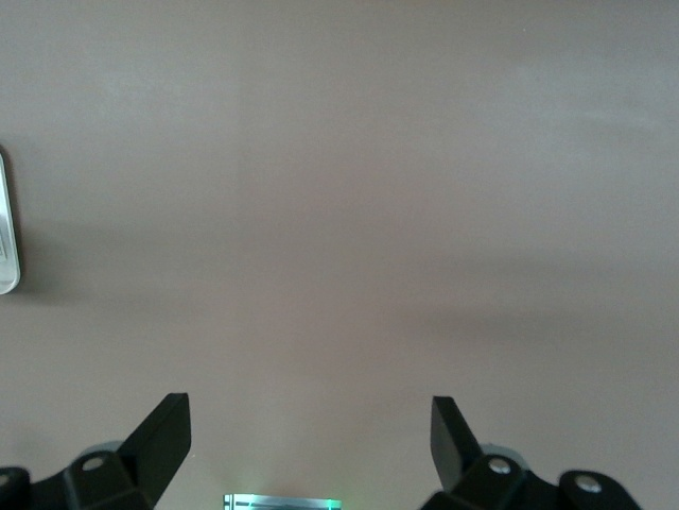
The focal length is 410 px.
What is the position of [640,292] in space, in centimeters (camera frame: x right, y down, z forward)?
(43.3, 5.2, 59.2)

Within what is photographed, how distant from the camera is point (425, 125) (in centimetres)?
54.2

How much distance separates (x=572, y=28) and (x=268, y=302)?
21.26 inches

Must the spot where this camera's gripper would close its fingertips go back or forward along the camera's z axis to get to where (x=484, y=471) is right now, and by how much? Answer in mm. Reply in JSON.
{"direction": "back", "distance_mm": 61}

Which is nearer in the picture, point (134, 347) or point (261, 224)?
point (261, 224)

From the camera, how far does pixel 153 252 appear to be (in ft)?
1.921

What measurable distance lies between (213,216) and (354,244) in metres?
0.201

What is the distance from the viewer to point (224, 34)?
0.519 metres

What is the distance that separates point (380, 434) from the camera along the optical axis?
0.650 metres

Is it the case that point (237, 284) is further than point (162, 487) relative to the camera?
Yes

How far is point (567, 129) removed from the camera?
1.774ft

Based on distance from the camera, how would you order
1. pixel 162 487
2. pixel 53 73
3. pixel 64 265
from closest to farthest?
pixel 162 487, pixel 53 73, pixel 64 265

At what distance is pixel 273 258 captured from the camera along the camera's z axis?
0.586 meters

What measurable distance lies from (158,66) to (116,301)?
33.5 cm

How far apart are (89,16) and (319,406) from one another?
621 mm

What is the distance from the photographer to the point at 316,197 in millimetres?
565

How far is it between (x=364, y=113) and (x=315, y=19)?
129 mm

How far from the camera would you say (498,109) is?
0.536 meters

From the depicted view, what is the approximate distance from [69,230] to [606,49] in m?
0.762

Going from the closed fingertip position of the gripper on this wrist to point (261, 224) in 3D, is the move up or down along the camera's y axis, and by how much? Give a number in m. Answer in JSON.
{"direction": "up", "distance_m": 0.104}

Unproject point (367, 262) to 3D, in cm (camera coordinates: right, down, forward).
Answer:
(3.5, 0.9, 58.6)

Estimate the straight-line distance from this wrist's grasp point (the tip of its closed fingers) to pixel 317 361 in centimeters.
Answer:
47.0

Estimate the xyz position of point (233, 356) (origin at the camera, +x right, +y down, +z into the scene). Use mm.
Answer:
(-165, 151, 621)

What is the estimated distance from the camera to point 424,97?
0.534 meters

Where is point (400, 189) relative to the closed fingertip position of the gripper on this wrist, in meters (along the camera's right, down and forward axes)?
(0.090, -0.151, 0.398)

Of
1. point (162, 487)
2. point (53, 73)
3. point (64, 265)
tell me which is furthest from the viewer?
point (64, 265)
